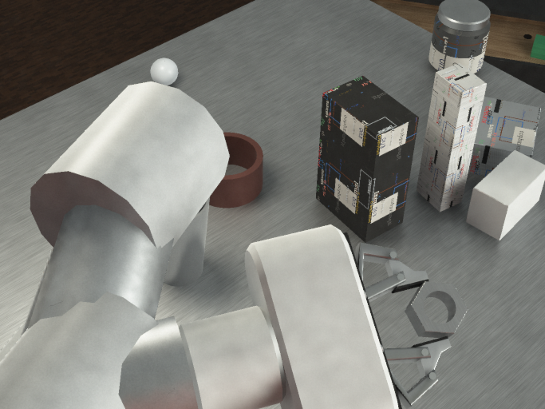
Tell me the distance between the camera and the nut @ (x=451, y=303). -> 58.9 centimetres
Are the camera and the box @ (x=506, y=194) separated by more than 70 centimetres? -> Yes
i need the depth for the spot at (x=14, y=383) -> 50.0 centimetres
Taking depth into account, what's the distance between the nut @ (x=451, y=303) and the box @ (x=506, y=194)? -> 54.3 centimetres
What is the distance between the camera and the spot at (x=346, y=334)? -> 54.7 centimetres
